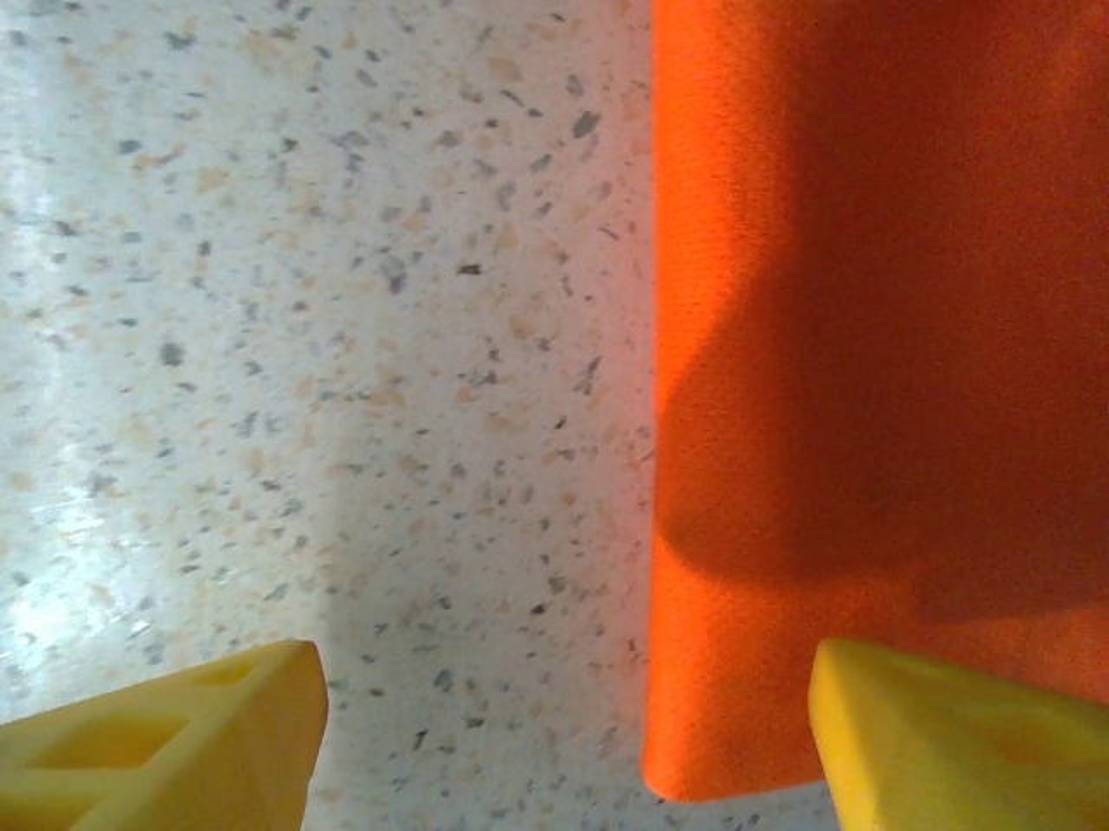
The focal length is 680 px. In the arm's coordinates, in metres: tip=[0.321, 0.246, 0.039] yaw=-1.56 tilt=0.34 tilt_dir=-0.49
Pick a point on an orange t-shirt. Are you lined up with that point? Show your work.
Orange t-shirt: at (867, 381)
Spot straight below the gripper: (540, 596)
Gap right in the picture ≈ 0.053 m
Gap up in the picture ≈ 0.036 m
Picture right, in the arm's axes = (cos(yaw), sin(yaw)) = (cos(-1.56), sin(-1.56)) = (0.011, -1.000)
Picture up, in the arm's axes = (-sin(yaw), cos(yaw)) = (1.000, 0.011)
Move = gap right * picture right + gap up * picture up = 0.053 * (0.011, -1.000) + 0.036 * (1.000, 0.011) = (0.037, -0.053) m
Goal = tip + move = (0.321, 0.246) + (0.037, -0.053) = (0.358, 0.193) m
Length of the move = sqrt(0.037^2 + (-0.053)^2) = 0.065 m
Lined up (within 0.02 m)? 0.065 >= 0.02, so no
